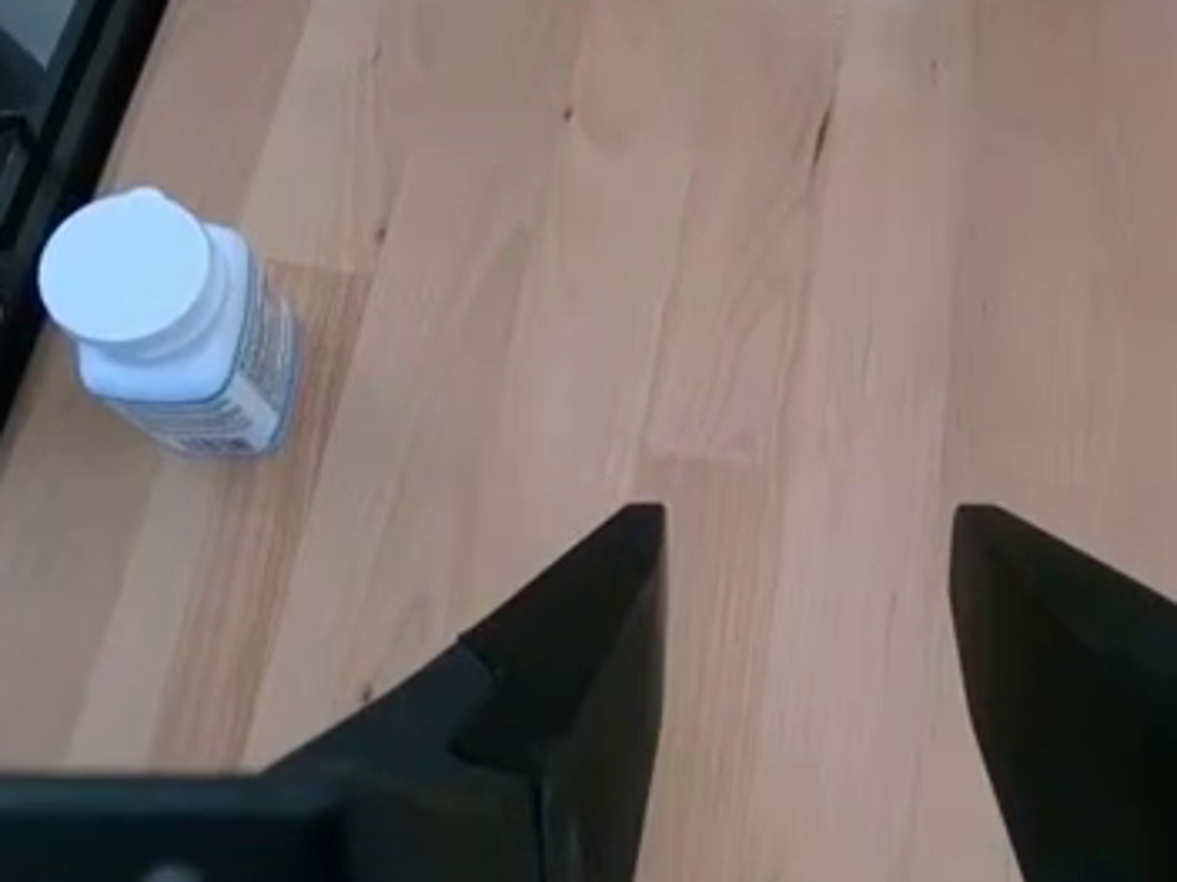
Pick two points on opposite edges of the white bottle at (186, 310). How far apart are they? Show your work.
Real size ≈ 5.3 cm
Edge pixels: (115, 409), (239, 239)
Size in pixels = √((239 - 115)² + (409 - 239)²) = 210 px
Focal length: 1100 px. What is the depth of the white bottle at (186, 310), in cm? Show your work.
Depth = focal length × real size / size in pixels = 1100 × 5.3 / 210 = 27.8 cm
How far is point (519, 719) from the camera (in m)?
0.07
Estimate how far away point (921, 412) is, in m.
0.35
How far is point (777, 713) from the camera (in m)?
0.32
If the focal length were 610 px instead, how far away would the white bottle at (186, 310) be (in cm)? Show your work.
Depth = focal length × real size / size in pixels = 610 × 5.3 / 210 = 15.4 cm
